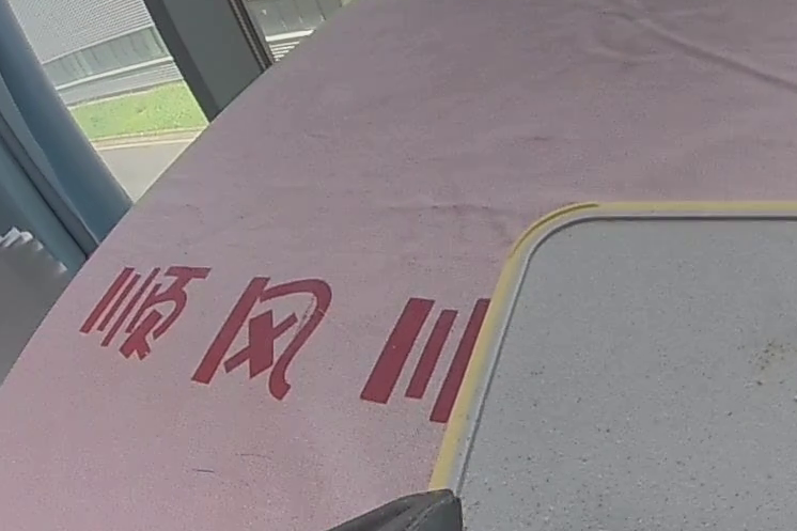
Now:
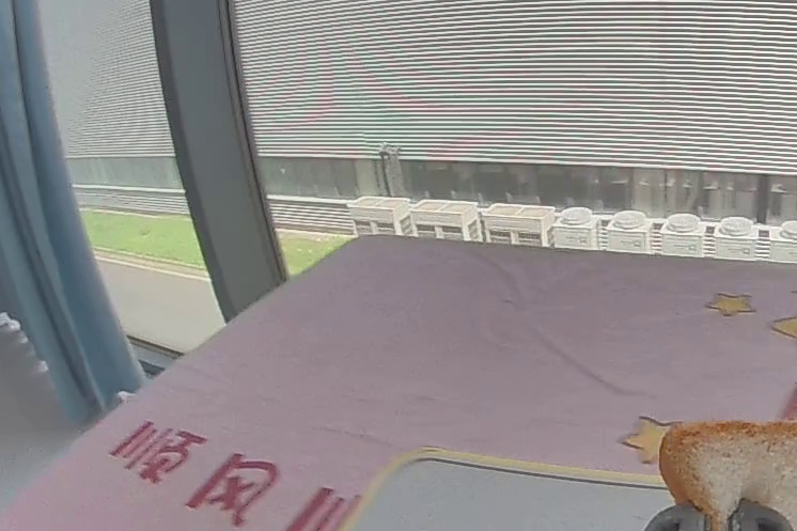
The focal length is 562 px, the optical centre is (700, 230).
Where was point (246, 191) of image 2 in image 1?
[233, 49]
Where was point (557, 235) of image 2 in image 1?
hidden
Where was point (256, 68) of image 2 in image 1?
out of view
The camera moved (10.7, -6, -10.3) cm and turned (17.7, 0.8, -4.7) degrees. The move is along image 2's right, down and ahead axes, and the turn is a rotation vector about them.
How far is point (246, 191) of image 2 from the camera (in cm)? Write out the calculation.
Same point in image 1: (233, 49)
Lens distortion: too large to triangulate
Estimated depth: about 103.7 cm
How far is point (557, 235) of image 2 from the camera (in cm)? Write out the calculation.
Same point in image 1: hidden, so can't triangulate
Estimated depth: about 99.7 cm
